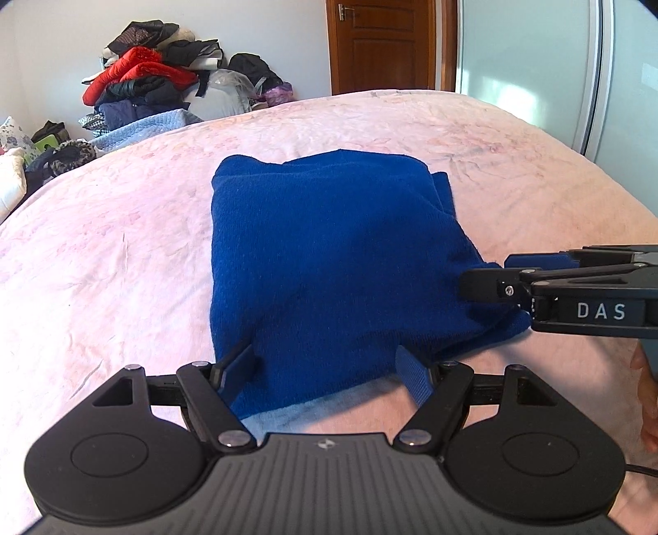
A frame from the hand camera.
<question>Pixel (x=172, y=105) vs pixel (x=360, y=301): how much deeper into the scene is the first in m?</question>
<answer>about 1.20 meters</answer>
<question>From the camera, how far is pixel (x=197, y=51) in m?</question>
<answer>about 1.38 meters</answer>
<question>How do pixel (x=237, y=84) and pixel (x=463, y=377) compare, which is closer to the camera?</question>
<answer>pixel (x=463, y=377)</answer>
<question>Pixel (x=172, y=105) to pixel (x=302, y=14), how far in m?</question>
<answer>about 1.20 meters</answer>
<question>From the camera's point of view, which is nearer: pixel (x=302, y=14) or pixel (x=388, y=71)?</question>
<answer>pixel (x=302, y=14)</answer>
